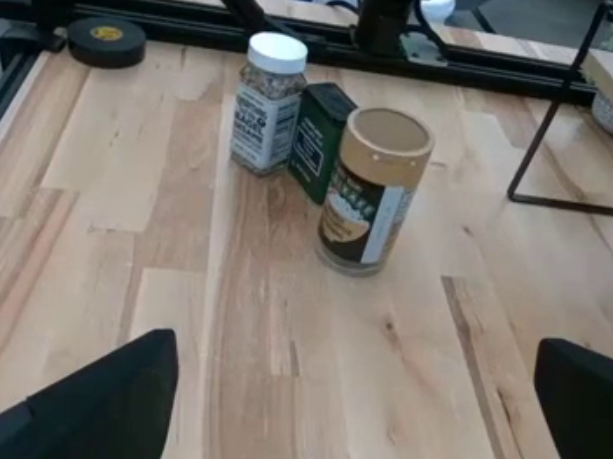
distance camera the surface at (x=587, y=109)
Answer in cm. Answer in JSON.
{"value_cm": 72.5}

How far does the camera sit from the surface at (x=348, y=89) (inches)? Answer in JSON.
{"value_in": 25.3}

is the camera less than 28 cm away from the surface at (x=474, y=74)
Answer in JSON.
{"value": false}

